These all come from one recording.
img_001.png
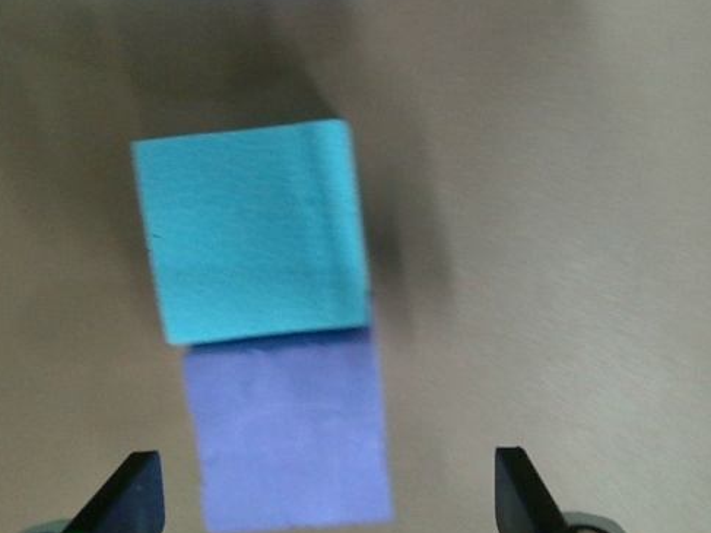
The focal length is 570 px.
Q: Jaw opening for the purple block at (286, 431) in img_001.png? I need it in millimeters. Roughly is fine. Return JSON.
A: {"value_mm": 59}
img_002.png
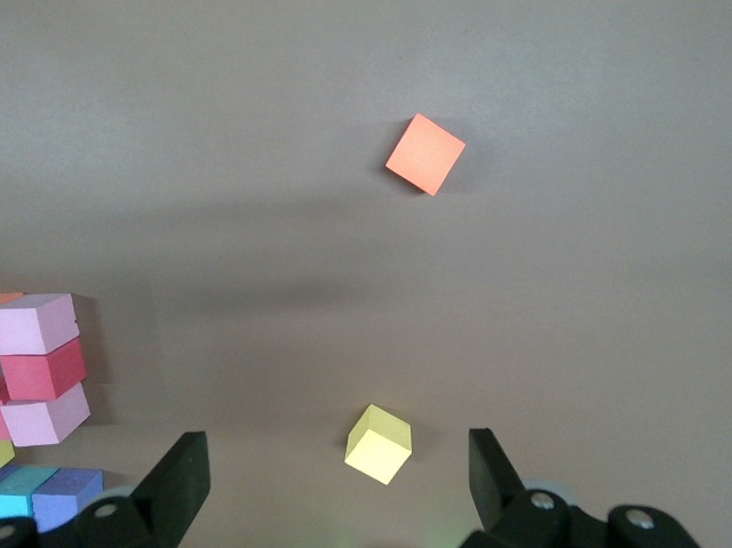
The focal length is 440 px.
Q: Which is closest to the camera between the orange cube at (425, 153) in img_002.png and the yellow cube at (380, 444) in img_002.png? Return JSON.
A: {"value": "orange cube"}
